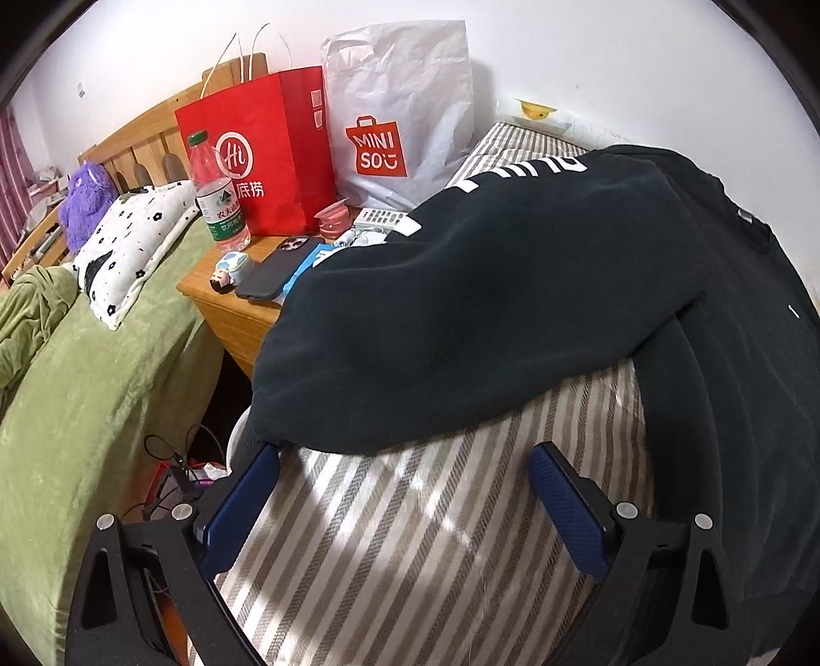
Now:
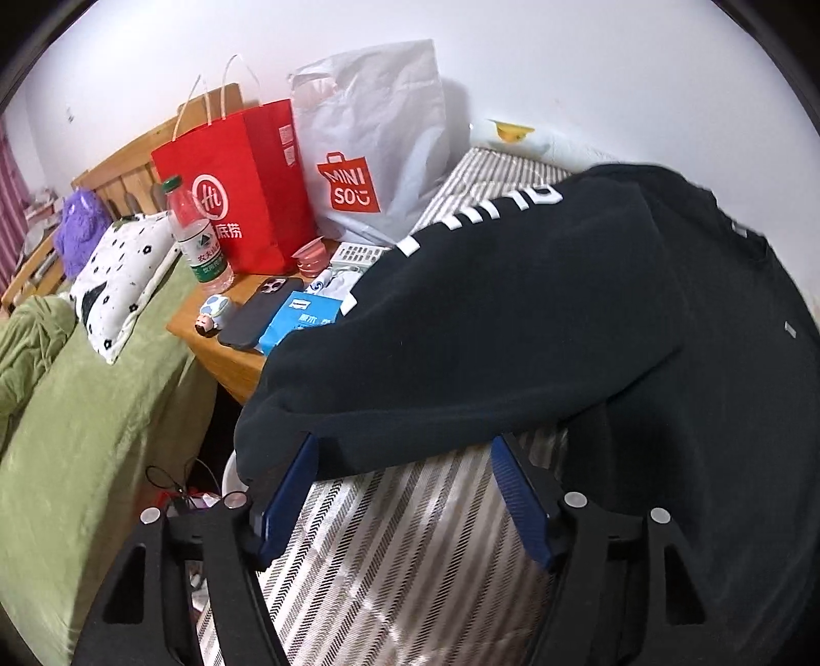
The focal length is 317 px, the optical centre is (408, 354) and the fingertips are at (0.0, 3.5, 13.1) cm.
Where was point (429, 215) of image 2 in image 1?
[469, 169]
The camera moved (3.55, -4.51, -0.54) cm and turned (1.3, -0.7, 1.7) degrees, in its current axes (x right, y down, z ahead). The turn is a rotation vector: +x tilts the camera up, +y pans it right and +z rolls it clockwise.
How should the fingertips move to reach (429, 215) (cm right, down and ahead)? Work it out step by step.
Match in image 1: (469, 169)
Lens distortion: too large to triangulate
Depth by eye ≈ 27.2 cm
Right of the camera ≈ 1.9 cm
Down from the camera ≈ -12.8 cm
Offset = (right, down, depth) - fingertips = (1.9, -12.8, 27.2) - (0.0, 3.5, 13.1) = (1.9, -16.3, 14.1) cm
If I closed now, would that point be between the fingertips? no
